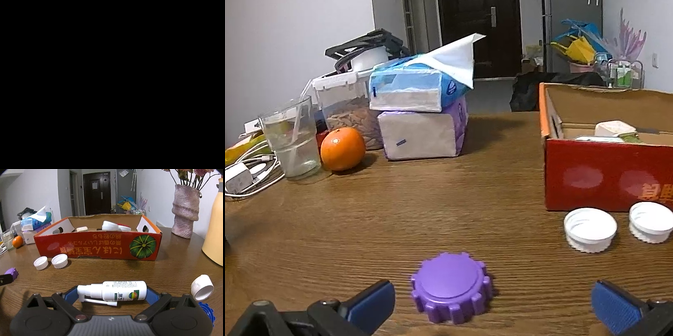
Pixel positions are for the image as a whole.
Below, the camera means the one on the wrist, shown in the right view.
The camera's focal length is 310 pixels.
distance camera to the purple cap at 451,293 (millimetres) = 183
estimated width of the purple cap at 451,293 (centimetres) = 5.1
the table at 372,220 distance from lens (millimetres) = 287
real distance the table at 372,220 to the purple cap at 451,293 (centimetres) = 14.5
